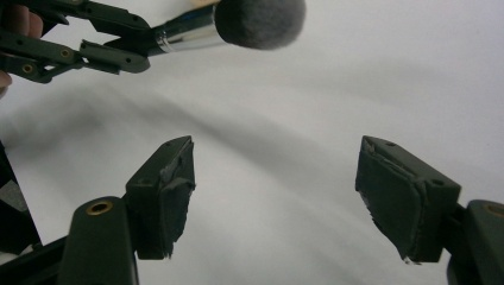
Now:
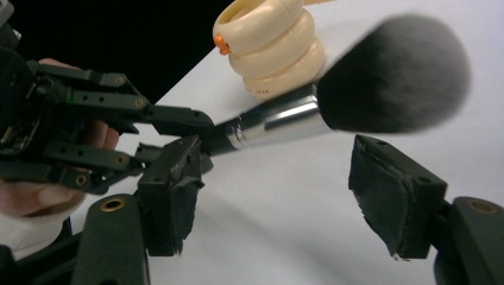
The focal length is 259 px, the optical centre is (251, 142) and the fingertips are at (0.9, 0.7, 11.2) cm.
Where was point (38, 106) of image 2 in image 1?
out of view
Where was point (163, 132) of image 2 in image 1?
[101, 30]
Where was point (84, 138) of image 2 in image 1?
[8, 20]
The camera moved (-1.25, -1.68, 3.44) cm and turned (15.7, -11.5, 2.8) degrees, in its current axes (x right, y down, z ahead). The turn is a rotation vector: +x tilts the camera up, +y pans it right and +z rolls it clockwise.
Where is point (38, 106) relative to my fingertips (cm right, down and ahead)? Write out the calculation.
Match in image 1: out of view, so can't triangulate
Depth: about 14.7 cm
Right of the camera = (x - centre x) * depth / focal length = (38 - 251) * 14.7 / 259 = -12.1 cm
Down from the camera = (y - centre y) * depth / focal length = (106 - 142) * 14.7 / 259 = -2.0 cm
Offset = (right, down, depth) - fingertips = (-12.1, -2.0, 14.7) - (0.9, 0.7, 11.2) = (-13.0, -2.7, 3.5) cm
Between the fingers? no
